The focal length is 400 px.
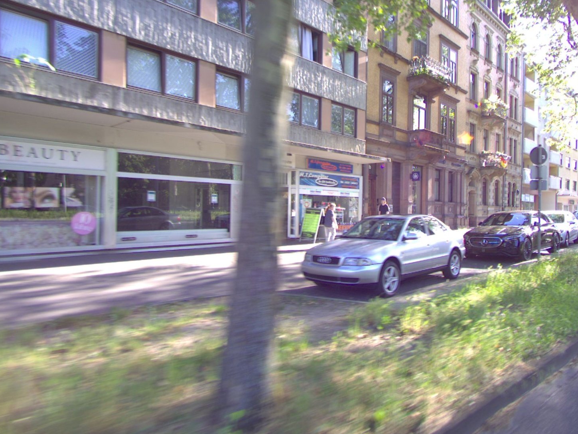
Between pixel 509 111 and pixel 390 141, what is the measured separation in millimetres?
18208

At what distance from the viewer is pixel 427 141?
70.8ft

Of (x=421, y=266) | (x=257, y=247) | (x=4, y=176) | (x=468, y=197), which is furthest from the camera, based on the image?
(x=468, y=197)

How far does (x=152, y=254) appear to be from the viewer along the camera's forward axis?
37.2 ft

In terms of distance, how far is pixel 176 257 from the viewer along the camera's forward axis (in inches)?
433

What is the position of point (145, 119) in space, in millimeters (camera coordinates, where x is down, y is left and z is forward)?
(-2468, 3777, 10611)

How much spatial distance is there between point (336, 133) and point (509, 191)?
2245cm

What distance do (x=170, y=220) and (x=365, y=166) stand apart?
30.8ft

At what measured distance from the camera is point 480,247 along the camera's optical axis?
457 inches

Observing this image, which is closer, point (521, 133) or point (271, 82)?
point (271, 82)

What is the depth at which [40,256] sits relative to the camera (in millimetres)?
10494

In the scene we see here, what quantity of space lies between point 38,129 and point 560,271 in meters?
12.5

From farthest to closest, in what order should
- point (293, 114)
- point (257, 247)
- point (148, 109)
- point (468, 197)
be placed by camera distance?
point (468, 197)
point (257, 247)
point (148, 109)
point (293, 114)

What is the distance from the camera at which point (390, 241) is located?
281 inches

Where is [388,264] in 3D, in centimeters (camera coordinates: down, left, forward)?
(79, -173, 678)

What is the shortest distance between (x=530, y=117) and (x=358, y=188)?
2649cm

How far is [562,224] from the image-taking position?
51.4 ft

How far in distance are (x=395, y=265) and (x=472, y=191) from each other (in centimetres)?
2507

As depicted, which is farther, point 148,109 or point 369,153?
point 369,153

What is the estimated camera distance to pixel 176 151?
12811 millimetres

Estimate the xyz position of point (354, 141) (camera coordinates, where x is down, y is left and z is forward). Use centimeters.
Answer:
(-343, -311, 1851)

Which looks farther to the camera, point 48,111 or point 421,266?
point 48,111

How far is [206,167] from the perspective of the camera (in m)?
17.8
